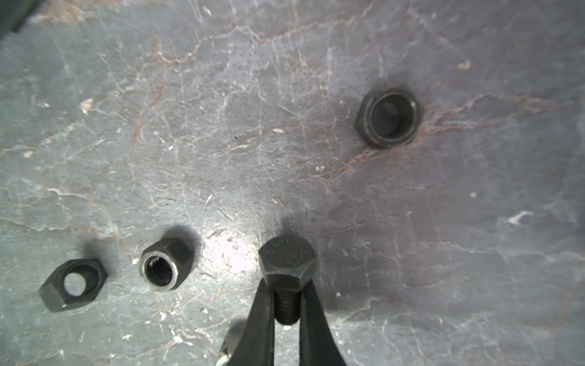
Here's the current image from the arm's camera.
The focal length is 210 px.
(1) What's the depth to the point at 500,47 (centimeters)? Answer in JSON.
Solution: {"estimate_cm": 7.7}
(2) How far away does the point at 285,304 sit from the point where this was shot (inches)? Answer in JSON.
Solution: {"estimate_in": 3.1}
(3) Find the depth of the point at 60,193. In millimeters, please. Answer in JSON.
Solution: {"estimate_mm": 112}
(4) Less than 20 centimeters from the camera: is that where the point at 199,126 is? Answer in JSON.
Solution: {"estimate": true}
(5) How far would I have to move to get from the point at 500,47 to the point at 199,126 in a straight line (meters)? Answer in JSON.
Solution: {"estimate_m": 0.125}
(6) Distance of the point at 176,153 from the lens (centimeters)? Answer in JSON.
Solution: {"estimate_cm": 9.9}
